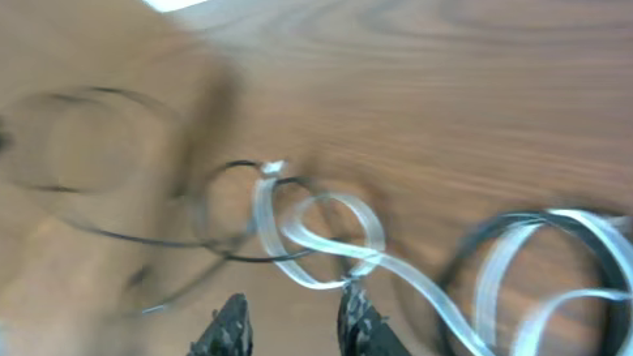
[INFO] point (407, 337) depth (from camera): 287 mm.
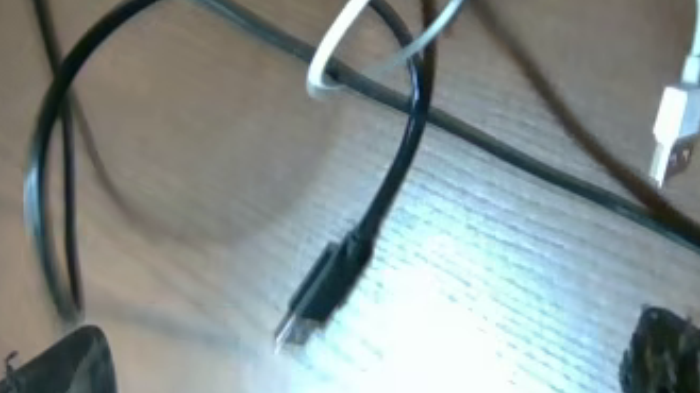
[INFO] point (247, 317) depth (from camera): 262 mm.
